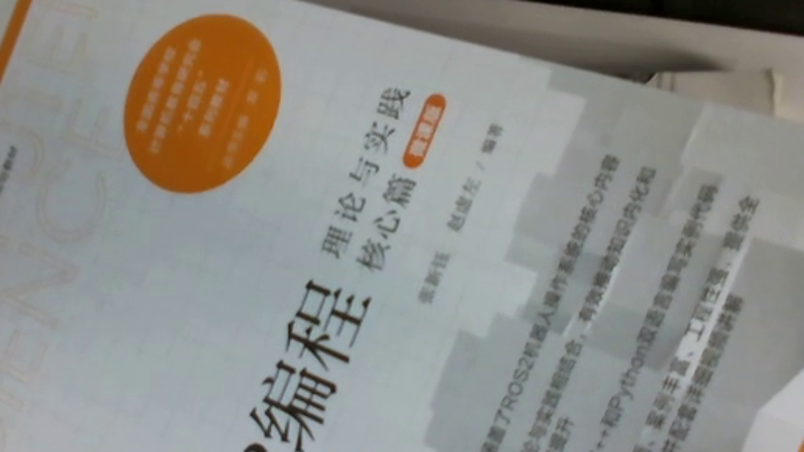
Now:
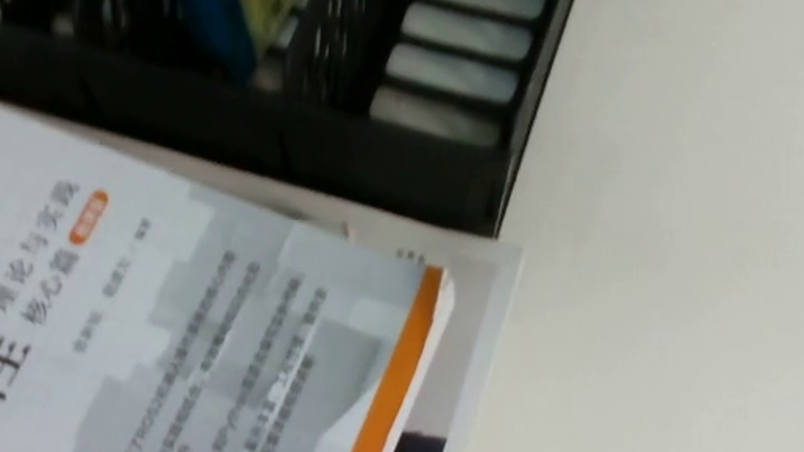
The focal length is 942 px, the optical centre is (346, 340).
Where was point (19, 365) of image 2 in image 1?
[360, 321]
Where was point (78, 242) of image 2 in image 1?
[414, 164]
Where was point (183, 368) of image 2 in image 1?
[555, 319]
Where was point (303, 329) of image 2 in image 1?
[724, 257]
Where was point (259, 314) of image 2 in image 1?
[655, 239]
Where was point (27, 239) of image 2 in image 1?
[355, 166]
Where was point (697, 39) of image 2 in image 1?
out of view
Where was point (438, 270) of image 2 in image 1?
out of view
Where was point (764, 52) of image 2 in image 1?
out of view
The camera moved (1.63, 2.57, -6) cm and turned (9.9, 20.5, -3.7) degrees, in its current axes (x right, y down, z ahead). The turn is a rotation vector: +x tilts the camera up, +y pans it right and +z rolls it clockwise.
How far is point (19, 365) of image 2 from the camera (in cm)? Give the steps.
In image 1: (360, 321)
Lens distortion: small
With the camera's turn undone = (360, 321) rotated by (-9.9, -20.5, 3.7) degrees = (3, 480)
Disparity in y = 480 − 365 = 115 px
Pixels from centre = 480 − 340 = 140 px
Depth = (focal length × move down − pixels from centre × move ahead) ÷ disparity = (942 × 2.57 − 140 × (-6)) ÷ 115 = (2420.94 − (-840)) ÷ 115 = 3260.94 ÷ 115 = 28.4 cm
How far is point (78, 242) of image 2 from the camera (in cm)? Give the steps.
In image 1: (414, 164)
Lens distortion: small
With the camera's turn undone = (414, 164) rotated by (-9.9, -20.5, 3.7) degrees = (77, 321)
Disparity in y = 321 − 242 = 79 px
Pixels from centre = 321 − 340 = -19 px
Depth = (focal length × move down − pixels from centre × move ahead) ÷ disparity = (942 × 2.57 − (-19) × (-6)) ÷ 79 = (2420.94 − 114) ÷ 79 = 2306.94 ÷ 79 = 29.2 cm
